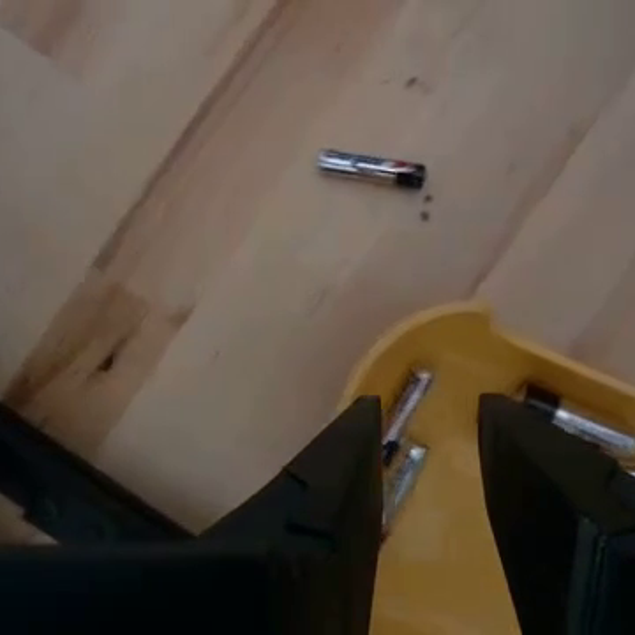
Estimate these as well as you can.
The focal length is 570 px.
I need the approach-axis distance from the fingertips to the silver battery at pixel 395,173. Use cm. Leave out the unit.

14.4

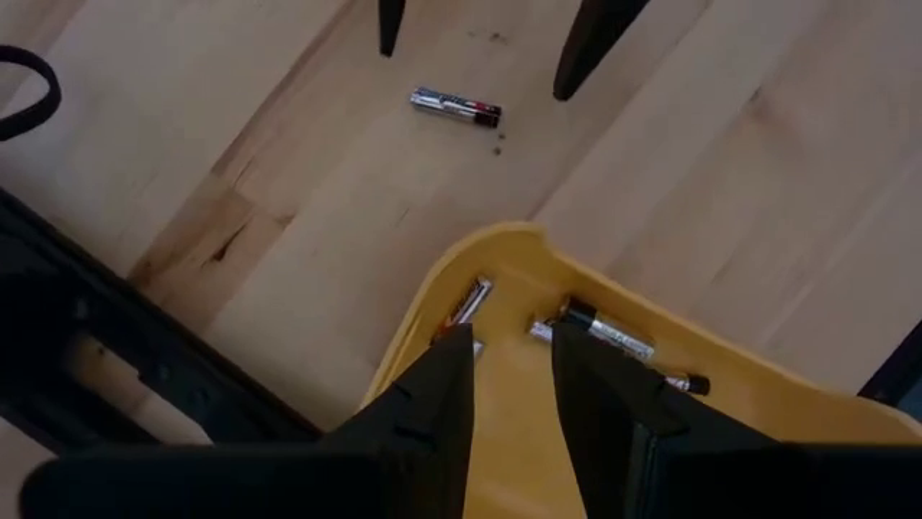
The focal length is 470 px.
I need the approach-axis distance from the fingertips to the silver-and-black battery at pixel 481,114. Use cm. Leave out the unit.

14.1

